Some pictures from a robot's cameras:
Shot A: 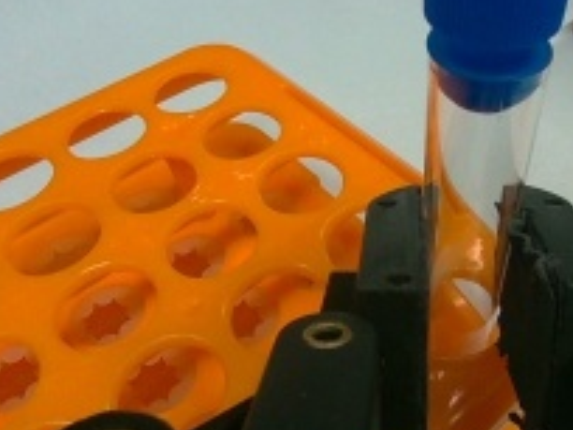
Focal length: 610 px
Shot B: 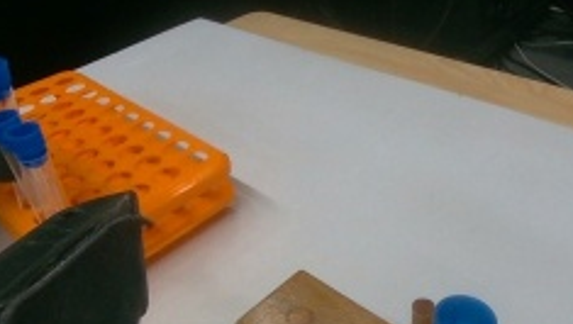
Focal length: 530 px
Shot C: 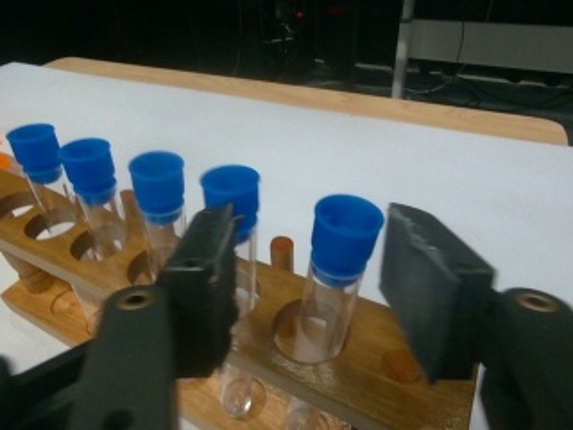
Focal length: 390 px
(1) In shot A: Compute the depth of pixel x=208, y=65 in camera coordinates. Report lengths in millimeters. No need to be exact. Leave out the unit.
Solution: 167
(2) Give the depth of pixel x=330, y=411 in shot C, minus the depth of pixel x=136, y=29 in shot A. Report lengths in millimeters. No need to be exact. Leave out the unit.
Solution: -169
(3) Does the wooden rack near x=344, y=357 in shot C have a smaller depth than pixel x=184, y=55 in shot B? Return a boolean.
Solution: true
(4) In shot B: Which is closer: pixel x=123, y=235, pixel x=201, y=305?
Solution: pixel x=123, y=235
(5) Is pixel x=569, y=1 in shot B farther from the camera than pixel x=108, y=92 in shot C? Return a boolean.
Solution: true
